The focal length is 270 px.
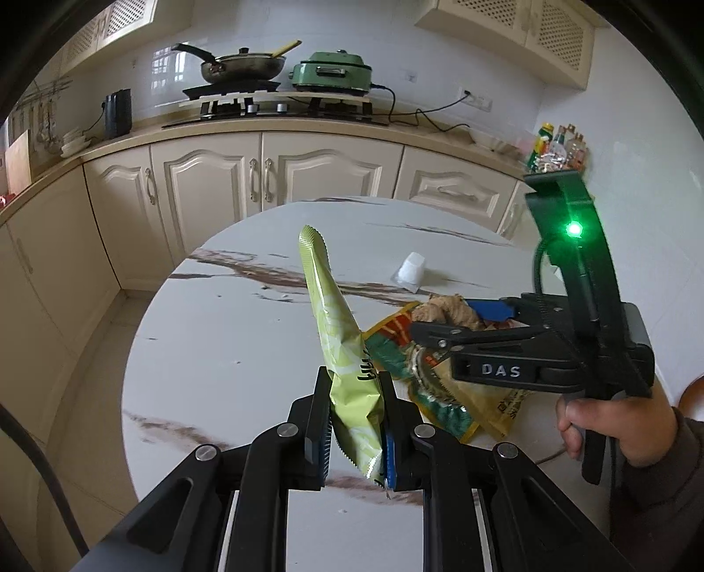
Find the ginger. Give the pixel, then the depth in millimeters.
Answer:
(445,311), 243 millimeters

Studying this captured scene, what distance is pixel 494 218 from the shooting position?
0.846 metres

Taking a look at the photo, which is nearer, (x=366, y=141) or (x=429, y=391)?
(x=429, y=391)

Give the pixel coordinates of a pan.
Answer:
[242,66]

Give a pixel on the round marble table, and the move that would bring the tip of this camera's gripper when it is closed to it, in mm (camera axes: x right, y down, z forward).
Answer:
[228, 325], offset (-114, -18, 106)

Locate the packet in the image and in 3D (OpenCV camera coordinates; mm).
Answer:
(440, 395), at (74, 74, 214)

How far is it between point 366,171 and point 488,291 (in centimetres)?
57.0

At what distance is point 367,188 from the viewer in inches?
30.67

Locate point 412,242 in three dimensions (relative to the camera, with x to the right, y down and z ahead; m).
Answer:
(0.088, -0.094, 0.387)

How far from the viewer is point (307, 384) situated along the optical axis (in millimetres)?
209

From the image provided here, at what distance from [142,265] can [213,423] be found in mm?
1126

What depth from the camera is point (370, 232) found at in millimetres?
387

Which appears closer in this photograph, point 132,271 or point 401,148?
point 401,148

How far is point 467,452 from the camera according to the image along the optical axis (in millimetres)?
70

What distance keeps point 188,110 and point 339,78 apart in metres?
0.829

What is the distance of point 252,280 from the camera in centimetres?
28.2

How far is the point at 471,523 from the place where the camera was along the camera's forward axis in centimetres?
4.1

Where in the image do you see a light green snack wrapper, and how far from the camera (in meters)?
(335, 316), 0.103 meters

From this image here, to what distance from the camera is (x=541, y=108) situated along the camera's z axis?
0.908 metres

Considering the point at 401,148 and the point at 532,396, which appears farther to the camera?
the point at 401,148

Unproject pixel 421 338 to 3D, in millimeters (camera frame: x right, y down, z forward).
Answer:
(53, 24, 207)

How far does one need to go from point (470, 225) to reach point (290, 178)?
541 millimetres
